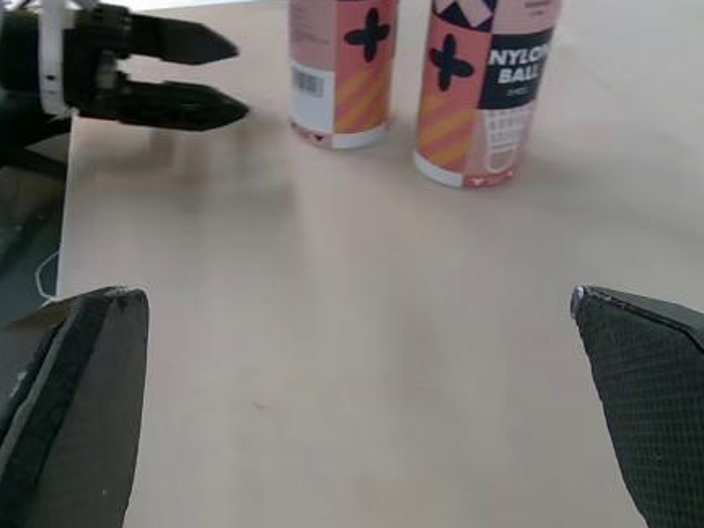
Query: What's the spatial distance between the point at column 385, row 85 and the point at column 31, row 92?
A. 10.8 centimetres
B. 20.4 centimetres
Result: B
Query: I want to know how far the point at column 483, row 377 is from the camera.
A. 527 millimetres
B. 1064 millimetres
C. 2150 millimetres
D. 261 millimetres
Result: D
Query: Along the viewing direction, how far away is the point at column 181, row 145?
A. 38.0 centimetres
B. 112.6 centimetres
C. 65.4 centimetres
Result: A
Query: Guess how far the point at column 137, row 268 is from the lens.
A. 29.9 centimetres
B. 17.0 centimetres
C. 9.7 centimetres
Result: A
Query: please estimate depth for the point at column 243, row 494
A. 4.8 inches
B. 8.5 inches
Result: B
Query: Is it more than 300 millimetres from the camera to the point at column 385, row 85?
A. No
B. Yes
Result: B
